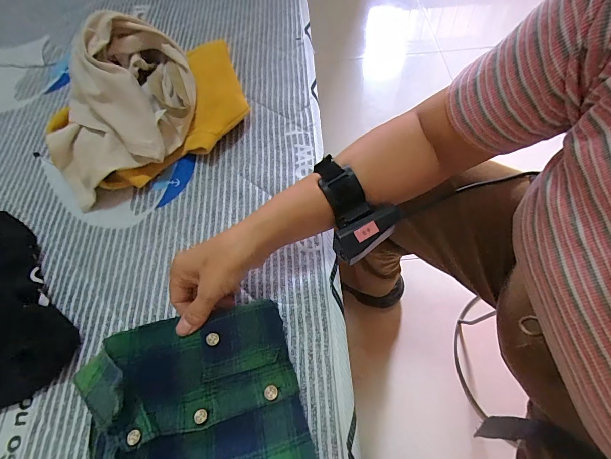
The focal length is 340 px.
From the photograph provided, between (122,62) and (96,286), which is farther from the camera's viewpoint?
(122,62)

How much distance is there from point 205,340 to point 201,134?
26.0cm

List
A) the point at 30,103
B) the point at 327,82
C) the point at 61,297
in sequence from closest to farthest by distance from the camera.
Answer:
the point at 61,297 → the point at 30,103 → the point at 327,82

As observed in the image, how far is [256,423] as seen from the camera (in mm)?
292

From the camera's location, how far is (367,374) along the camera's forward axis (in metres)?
0.727

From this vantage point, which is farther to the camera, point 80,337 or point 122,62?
point 122,62

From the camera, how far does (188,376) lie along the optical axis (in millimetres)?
305

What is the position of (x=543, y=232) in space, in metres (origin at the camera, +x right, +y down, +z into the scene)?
(0.185, 0.002, 0.260)

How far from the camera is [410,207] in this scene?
373mm

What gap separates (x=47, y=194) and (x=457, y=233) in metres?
0.530

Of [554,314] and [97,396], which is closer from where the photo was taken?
[554,314]

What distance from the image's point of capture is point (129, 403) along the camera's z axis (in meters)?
0.297

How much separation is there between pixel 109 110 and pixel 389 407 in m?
0.711

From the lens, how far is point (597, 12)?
0.630ft

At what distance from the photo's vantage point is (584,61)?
0.208 m

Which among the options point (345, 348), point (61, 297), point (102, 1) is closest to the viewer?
point (345, 348)

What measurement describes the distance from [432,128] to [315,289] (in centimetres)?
20.7

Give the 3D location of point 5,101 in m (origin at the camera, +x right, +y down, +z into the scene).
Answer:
(-0.481, -0.207, 0.561)

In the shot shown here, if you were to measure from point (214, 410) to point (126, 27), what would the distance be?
0.436 metres

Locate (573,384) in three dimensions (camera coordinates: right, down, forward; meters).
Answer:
(0.198, 0.114, 0.248)

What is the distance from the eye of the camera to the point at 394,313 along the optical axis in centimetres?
76.6

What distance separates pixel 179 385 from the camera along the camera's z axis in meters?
0.302

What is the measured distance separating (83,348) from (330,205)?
29.5 cm
